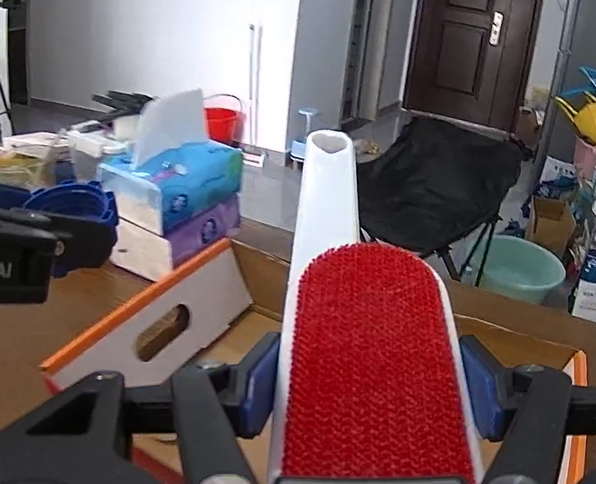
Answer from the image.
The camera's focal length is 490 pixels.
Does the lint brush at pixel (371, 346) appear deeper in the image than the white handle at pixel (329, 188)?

no

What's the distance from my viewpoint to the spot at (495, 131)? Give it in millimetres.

4274

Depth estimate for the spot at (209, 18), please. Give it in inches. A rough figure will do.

111

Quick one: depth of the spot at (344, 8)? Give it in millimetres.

3072

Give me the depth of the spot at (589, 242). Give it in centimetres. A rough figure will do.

173

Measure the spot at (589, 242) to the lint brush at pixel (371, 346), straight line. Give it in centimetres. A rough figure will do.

198

